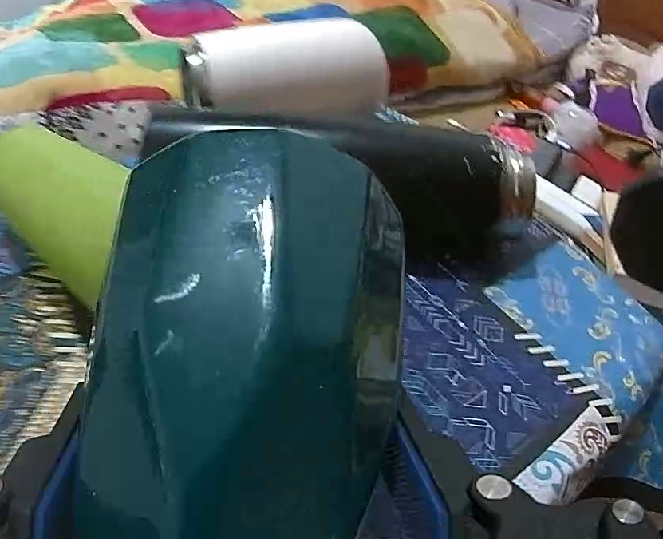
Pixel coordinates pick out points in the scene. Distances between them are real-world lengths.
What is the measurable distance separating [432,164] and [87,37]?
582 millimetres

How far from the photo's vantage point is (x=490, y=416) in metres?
0.192

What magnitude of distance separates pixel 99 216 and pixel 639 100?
3.407 ft

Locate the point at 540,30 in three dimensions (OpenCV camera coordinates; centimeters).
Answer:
(53.7, -56.9, 102.6)

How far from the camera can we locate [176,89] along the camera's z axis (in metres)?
0.551

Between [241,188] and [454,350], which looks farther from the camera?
[454,350]

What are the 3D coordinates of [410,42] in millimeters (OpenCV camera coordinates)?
(150, -390, 787)

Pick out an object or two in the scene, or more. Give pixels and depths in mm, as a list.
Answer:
- dark teal faceted cup (241, 373): 74 mm

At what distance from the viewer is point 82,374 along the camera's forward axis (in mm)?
191

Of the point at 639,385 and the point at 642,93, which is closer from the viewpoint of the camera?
the point at 639,385

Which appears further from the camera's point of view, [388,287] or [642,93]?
[642,93]

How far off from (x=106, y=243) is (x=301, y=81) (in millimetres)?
191

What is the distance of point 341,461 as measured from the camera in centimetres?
8.0

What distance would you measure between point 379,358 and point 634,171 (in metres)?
0.866

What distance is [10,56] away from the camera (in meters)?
0.476

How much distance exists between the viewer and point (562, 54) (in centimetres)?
102.6

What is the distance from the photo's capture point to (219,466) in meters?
0.071

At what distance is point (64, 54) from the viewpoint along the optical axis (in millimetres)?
499
